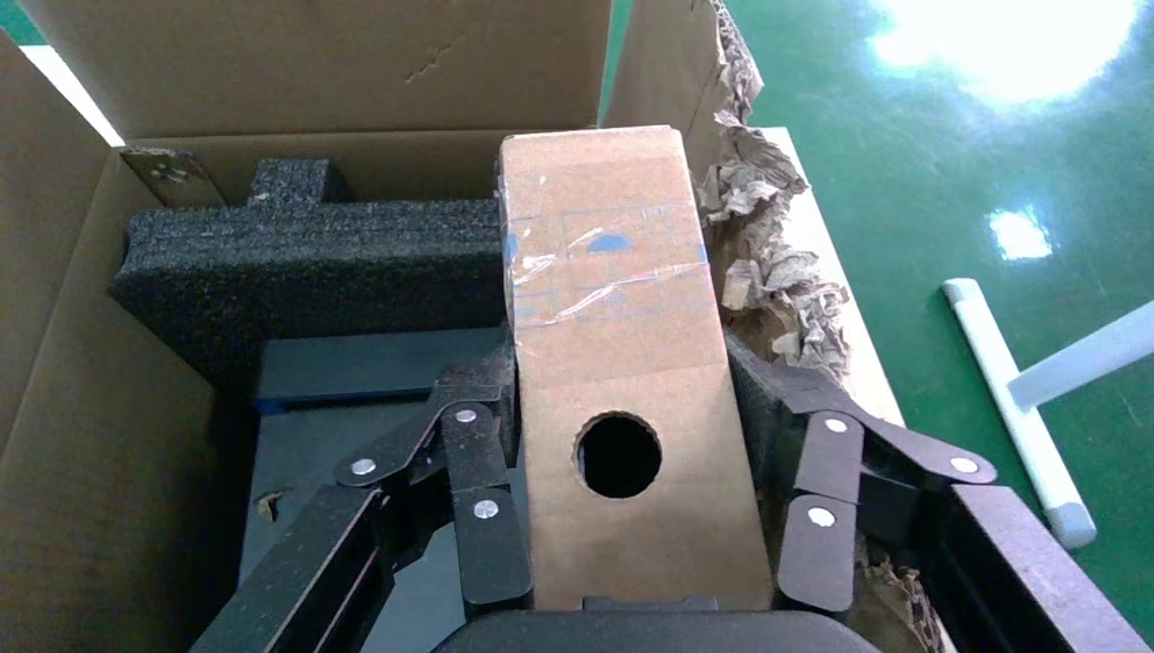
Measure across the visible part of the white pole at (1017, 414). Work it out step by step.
Actual size: about 54.4 cm
Opposite edges: (952, 280), (1082, 546)
Size in pixels = sqrt((1082 - 952)^2 + (546 - 280)^2) = 296 px
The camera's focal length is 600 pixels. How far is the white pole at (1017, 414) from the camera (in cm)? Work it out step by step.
Depth = focal length * actual size / size in pixels = 600 * 54.4 / 296 = 110.3 cm
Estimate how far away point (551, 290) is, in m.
0.14
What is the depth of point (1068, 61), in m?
1.67
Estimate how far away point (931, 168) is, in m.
1.45
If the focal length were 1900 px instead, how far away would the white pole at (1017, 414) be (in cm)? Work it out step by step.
Depth = focal length * actual size / size in pixels = 1900 * 54.4 / 296 = 349.2 cm
